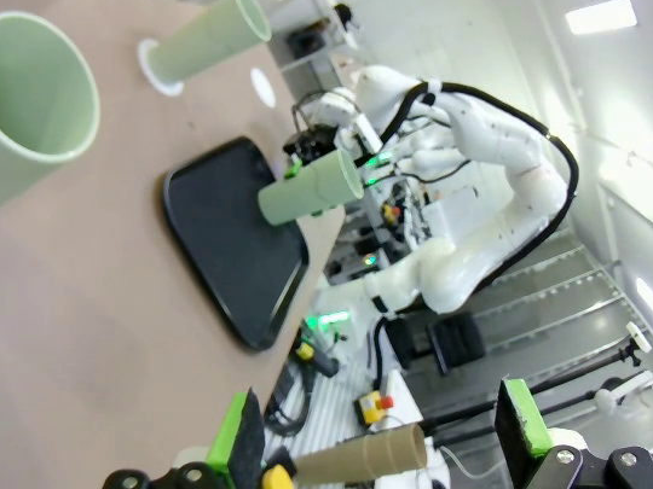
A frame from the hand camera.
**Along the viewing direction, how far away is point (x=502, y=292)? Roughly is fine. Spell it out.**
One hundred fifty-nine inches.

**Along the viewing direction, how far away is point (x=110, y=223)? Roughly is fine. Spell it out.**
Sixteen inches.

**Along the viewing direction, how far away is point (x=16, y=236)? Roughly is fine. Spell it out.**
Twelve inches.

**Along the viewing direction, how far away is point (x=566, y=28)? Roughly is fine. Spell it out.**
One hundred seven inches.

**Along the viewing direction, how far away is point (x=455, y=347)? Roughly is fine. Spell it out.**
One hundred thirty-nine inches.

